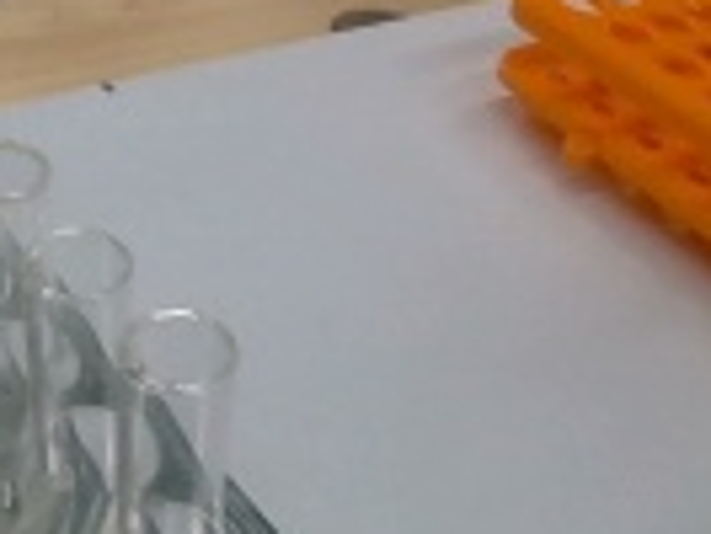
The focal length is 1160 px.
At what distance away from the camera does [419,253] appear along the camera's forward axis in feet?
1.181

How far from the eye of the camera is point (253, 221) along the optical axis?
0.355 meters

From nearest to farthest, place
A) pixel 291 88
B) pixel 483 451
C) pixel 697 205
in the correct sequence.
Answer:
pixel 483 451 < pixel 697 205 < pixel 291 88

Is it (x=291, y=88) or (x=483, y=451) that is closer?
(x=483, y=451)

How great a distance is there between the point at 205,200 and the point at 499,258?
93 mm

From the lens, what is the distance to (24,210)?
6.72 inches

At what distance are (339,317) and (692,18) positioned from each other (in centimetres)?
18.4

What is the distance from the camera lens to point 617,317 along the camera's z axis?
0.354m

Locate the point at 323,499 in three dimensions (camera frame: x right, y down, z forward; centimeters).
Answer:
(-0.8, 5.6, 27.8)

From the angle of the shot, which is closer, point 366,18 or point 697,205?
point 697,205

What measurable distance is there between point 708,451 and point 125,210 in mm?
181

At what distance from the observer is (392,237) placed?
1.189ft

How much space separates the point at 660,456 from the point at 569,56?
148 mm

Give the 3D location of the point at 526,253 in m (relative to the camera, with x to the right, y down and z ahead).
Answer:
(0.054, -0.004, 0.371)

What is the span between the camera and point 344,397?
0.305 metres

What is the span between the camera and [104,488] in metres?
0.177

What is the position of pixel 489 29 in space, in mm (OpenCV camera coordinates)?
(55, -98, 484)

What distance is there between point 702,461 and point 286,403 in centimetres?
11.4

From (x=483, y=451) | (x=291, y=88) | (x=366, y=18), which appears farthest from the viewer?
(x=366, y=18)

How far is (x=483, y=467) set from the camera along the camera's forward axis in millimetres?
296

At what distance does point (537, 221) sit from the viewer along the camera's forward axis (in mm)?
384

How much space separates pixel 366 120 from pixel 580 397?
0.138 m

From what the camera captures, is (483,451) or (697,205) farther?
(697,205)
